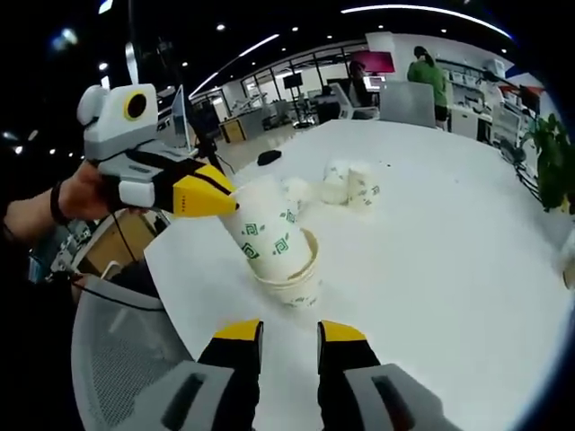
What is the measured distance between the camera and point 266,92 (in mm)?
4419

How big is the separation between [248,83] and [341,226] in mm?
6662

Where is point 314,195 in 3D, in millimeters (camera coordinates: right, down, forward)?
(58, -76, 417)

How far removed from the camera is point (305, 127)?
386.1 cm

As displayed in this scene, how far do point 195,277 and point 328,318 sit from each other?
255 mm

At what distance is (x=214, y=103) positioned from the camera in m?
4.89

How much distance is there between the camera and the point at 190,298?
0.29 m

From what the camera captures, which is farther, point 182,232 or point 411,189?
point 182,232

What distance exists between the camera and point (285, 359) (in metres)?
0.18

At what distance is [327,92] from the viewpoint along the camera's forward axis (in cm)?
334.3

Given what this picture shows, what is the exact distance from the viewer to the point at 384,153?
51.3 cm

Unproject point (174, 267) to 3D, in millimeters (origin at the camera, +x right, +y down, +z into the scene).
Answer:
(-258, 86, 363)

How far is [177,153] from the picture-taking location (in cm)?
15.4

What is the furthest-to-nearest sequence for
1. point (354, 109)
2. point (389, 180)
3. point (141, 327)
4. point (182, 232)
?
1. point (354, 109)
2. point (182, 232)
3. point (389, 180)
4. point (141, 327)

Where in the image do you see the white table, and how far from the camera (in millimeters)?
(448, 251), 219 millimeters

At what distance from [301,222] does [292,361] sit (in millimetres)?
249

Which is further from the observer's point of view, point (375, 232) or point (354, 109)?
point (354, 109)

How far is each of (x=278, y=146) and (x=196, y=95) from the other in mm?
6261
